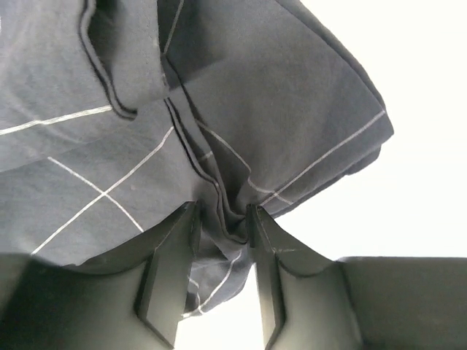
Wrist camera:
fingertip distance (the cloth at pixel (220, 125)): 44 mm
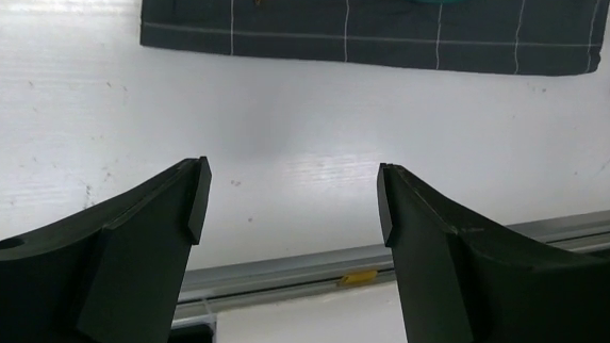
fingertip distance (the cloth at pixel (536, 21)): 392 mm
